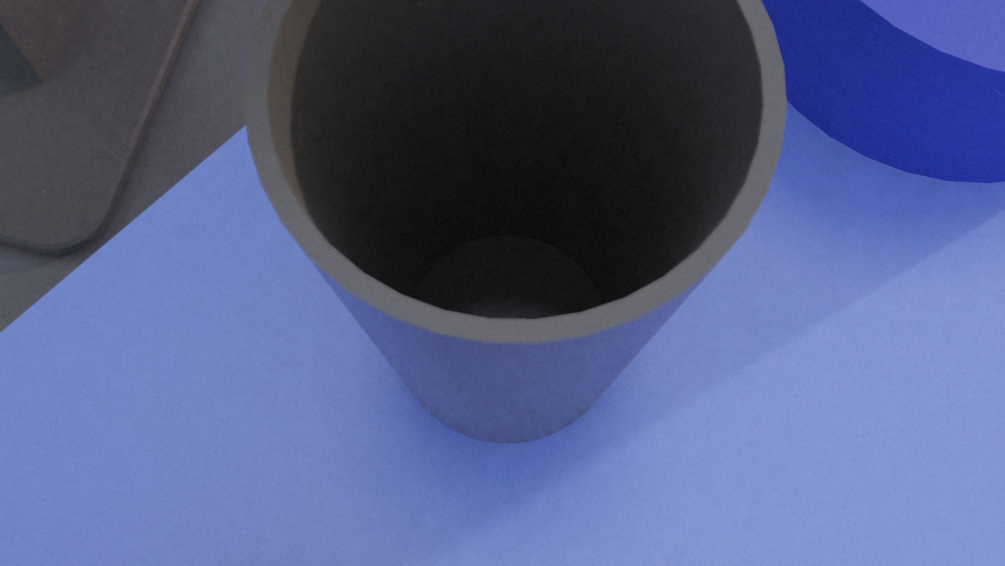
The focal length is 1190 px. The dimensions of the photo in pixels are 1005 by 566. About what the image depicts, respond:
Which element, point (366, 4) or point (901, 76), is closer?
point (366, 4)

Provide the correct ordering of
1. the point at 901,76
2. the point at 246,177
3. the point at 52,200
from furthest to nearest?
the point at 52,200 > the point at 246,177 > the point at 901,76

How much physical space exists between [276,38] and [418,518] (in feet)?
0.402

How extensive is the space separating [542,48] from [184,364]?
11.1cm

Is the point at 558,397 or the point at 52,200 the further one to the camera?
the point at 52,200

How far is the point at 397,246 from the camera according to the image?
0.235 m

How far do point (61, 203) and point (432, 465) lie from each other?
1.273 ft

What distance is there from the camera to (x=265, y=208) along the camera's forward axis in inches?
10.58

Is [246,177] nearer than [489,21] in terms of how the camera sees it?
No

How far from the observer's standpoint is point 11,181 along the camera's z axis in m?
0.578

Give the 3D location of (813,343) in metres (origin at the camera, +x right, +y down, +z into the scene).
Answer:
(0.068, 0.013, 0.259)

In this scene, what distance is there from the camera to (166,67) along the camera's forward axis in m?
0.601

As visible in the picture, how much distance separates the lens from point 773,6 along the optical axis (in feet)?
0.858

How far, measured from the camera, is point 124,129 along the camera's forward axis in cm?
58.7

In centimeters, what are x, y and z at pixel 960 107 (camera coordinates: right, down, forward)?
(9.3, -3.6, 24.2)

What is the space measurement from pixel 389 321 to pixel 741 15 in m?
0.061

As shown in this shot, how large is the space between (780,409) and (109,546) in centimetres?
14.3

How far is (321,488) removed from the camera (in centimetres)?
24.8

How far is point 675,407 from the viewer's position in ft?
0.835

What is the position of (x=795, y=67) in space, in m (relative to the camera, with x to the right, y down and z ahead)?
(0.066, -0.048, 0.267)

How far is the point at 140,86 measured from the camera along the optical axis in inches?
23.43

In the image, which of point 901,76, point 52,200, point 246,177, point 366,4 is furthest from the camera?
point 52,200

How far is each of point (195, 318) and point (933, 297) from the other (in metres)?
0.163
